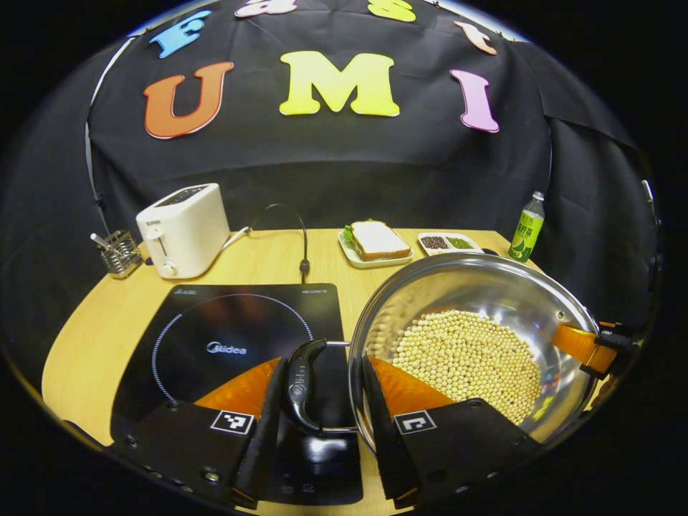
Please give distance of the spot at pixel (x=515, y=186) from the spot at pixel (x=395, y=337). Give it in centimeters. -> Around 72.9cm
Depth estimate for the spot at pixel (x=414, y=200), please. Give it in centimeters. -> Around 65.1cm
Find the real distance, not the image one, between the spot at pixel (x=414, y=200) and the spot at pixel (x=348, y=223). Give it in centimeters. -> Around 21.7cm
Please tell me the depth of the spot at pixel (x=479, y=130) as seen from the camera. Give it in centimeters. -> Around 51.3cm
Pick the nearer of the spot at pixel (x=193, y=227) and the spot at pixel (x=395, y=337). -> The spot at pixel (x=395, y=337)
